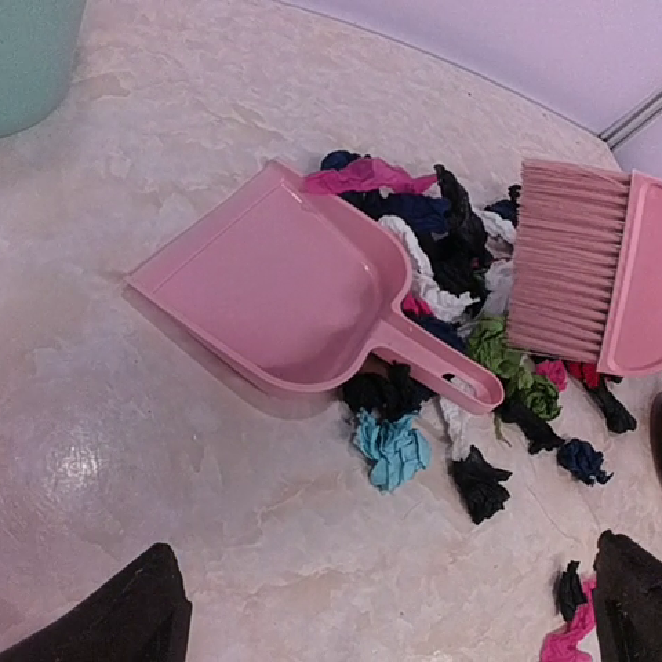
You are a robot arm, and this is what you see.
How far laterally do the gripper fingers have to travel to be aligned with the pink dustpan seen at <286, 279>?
left by 5.9 cm

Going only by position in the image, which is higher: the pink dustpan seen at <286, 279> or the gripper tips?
the pink dustpan seen at <286, 279>

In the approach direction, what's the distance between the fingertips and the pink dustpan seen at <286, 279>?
21.1 cm

